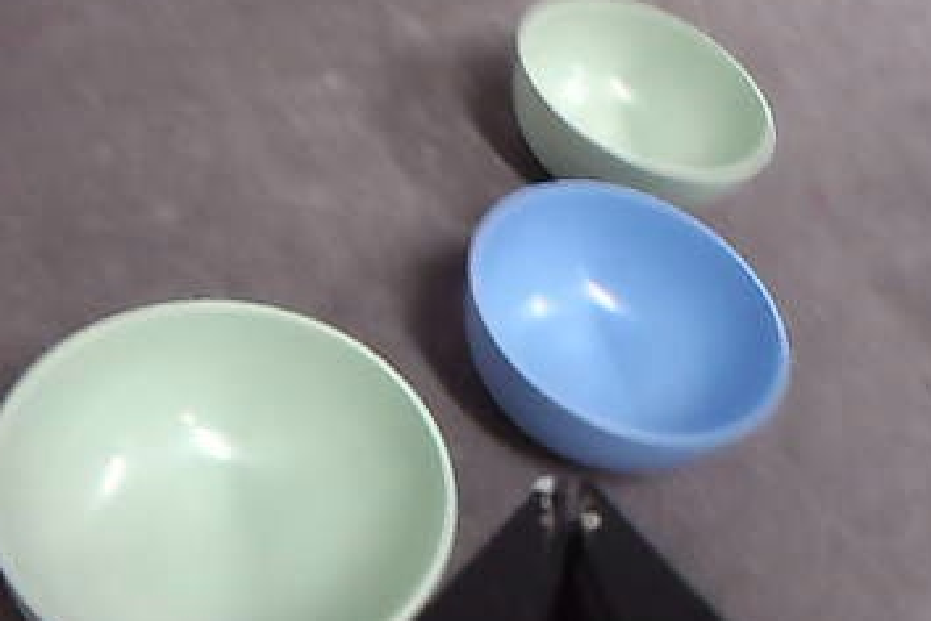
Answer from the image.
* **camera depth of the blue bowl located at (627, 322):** 54.1 cm
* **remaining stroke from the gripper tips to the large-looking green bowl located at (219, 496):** 24.3 cm
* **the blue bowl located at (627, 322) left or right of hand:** right
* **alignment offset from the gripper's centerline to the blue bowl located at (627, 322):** 2.8 cm to the right and 13.5 cm down
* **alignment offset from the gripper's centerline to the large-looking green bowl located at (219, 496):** 11.8 cm to the left and 14.1 cm down
